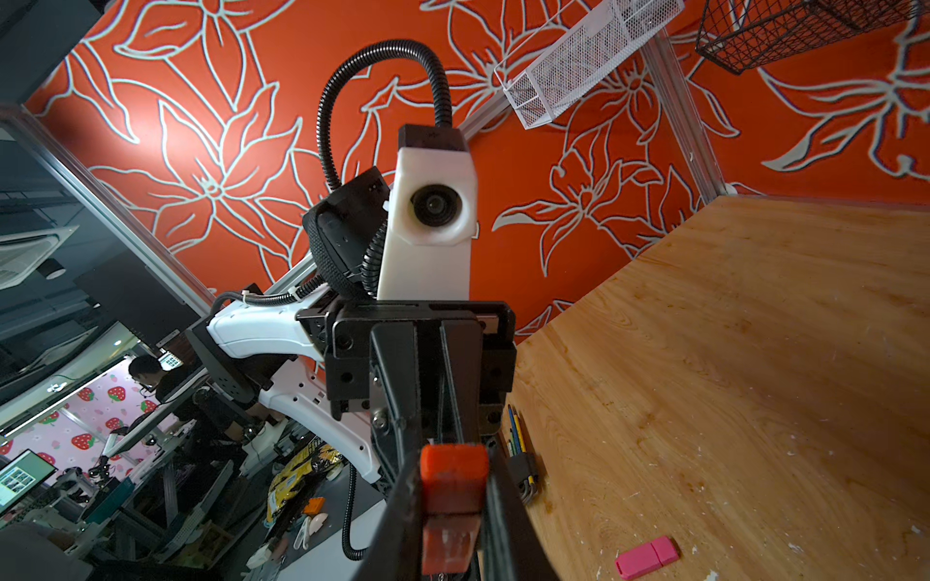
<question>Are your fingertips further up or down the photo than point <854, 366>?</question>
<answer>down</answer>
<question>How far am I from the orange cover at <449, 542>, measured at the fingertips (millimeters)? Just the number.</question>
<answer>16</answer>
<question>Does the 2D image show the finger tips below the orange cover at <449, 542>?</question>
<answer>no</answer>
